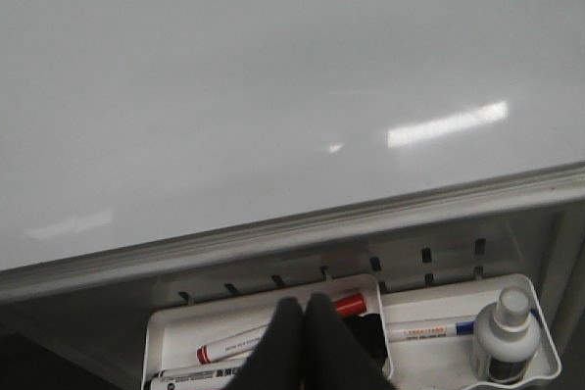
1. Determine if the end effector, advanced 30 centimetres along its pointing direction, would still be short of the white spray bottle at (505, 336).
nope
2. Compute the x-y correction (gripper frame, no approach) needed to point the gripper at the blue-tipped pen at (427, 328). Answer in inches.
3.9 right, then 6.4 down
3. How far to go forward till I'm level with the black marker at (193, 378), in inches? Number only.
8.3
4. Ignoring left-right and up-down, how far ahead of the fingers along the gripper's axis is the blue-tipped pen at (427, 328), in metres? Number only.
0.230
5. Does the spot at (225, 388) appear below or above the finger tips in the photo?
below
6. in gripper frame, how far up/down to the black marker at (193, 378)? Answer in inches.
7.6 down
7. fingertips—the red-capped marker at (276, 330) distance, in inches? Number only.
1.0
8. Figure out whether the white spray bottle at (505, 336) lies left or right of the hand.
right
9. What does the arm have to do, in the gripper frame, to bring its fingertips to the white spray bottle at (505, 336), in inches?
4.8 right, then 4.4 down, then 5.9 forward
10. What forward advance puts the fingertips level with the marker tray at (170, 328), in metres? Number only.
0.254
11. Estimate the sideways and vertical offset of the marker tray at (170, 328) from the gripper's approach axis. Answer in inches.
4.6 left, then 7.0 down
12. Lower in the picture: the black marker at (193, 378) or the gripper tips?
the black marker at (193, 378)
